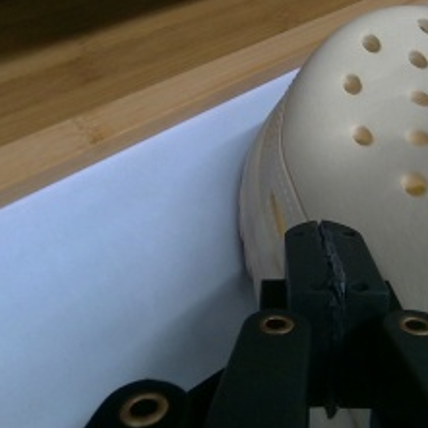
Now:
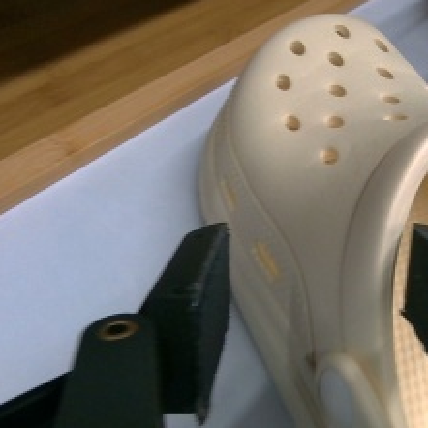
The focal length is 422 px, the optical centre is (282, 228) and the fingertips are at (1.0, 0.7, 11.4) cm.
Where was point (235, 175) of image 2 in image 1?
[286, 195]
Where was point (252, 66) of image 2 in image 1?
[315, 62]
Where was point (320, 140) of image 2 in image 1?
[400, 161]
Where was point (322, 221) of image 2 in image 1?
[407, 277]
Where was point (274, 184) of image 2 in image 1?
[336, 214]
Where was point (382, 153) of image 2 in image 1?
out of view
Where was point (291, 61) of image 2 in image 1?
[363, 58]
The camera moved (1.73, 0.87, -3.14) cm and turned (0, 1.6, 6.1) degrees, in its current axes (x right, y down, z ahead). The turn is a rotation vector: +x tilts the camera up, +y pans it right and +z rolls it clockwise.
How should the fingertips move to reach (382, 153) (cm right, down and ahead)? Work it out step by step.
Match in image 1: out of view, so can't triangulate
Estimated depth ≈ 11.9 cm
Right of the camera = (x - centre x) * depth / focal length = (382 - 282) * 11.9 / 422 = 2.8 cm
Down from the camera = (y - centre y) * depth / focal length = (153 - 228) * 11.9 / 422 = -2.1 cm
From the fingertips = (right, down, depth) - fingertips = (2.8, -2.1, 11.9) - (1.0, 0.7, 11.4) = (1.8, -2.8, 0.5) cm
Between the fingers? no
